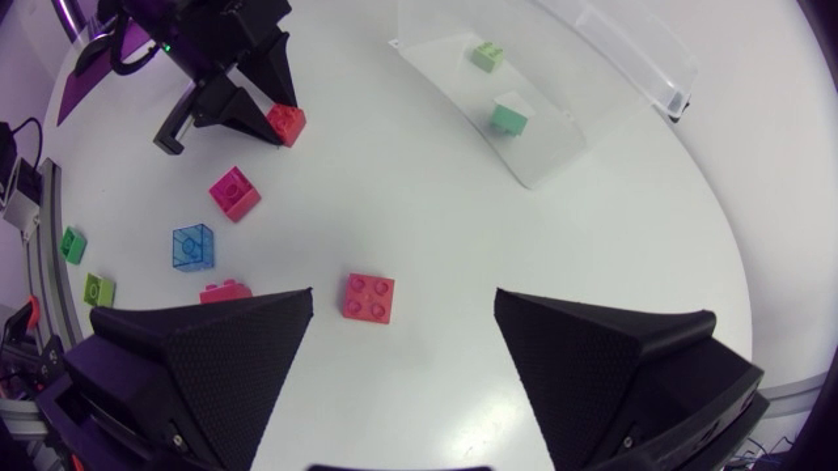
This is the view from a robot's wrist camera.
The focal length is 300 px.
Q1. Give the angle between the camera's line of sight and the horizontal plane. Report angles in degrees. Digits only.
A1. 69

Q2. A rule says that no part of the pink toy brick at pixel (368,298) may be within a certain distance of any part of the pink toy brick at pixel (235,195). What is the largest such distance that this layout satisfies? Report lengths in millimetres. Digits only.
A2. 100

